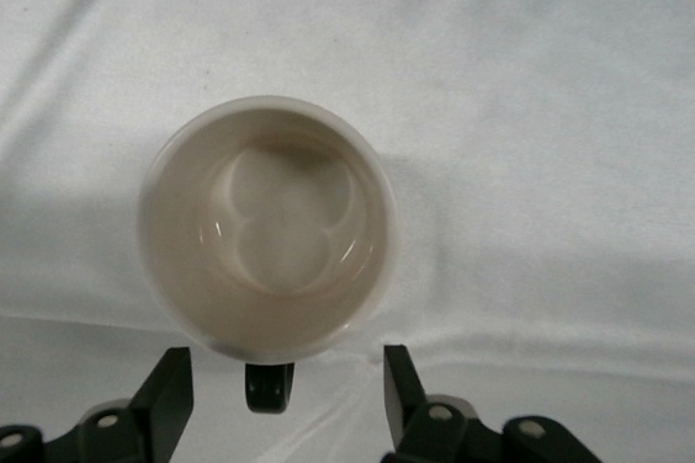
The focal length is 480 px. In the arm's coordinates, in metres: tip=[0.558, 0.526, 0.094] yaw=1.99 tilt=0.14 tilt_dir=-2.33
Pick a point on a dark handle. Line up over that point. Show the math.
Dark handle: pixel (269, 382)
Where the gripper would land: (292, 351)
Offset right in the image ≈ -0.010 m
Offset up in the image ≈ -0.013 m
Image right, in the arm's axes = (cos(yaw), sin(yaw)) = (cos(1.99), sin(1.99)) = (-0.407, 0.913)
Image up, in the arm's axes = (-sin(yaw), cos(yaw)) = (-0.913, -0.407)
Move = offset right × image right + offset up × image up = -0.010 × (-0.407, 0.913) + (-0.013) × (-0.913, -0.407) = (0.016, -0.004) m
Target = tip + move = (0.558, 0.526) + (0.016, -0.004) = (0.574, 0.522) m
Length of the move = √(0.016² + (-0.004)²) = 0.016 m
Lined up already (within 0.02 m)? 0.016 < 0.02, so yes
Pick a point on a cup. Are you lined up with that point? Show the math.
Cup: pixel (269, 232)
Where the gripper would land: (292, 351)
Offset right in the image ≈ -0.018 m
Offset up in the image ≈ 0.040 m
Image right, in the arm's axes = (cos(yaw), sin(yaw)) = (cos(1.99), sin(1.99)) = (-0.407, 0.913)
Image up, in the arm's axes = (-sin(yaw), cos(yaw)) = (-0.913, -0.407)
Move = offset right × image right + offset up × image up = -0.018 × (-0.407, 0.913) + 0.040 × (-0.913, -0.407) = (-0.029, -0.033) m
Target = tip + move = (0.558, 0.526) + (-0.029, -0.033) = (0.529, 0.493) m
Length of the move = √((-0.029)² + (-0.033)²) = 0.044 m
Lined up (within 0.02 m)? 0.044 ≥ 0.02, so no
